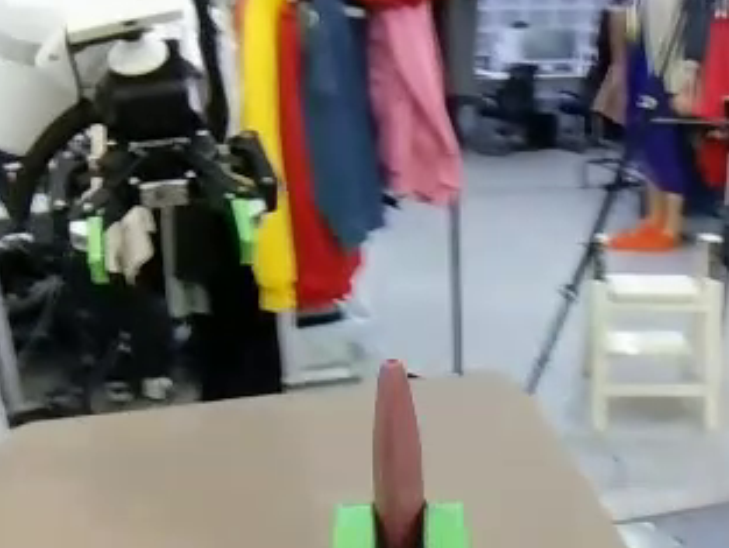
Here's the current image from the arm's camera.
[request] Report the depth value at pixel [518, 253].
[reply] 455.4 cm
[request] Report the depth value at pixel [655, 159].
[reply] 453.0 cm
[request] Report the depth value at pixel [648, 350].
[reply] 279.7 cm
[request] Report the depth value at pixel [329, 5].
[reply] 184.0 cm
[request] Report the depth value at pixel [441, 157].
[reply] 199.3 cm
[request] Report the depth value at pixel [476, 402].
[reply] 92.2 cm
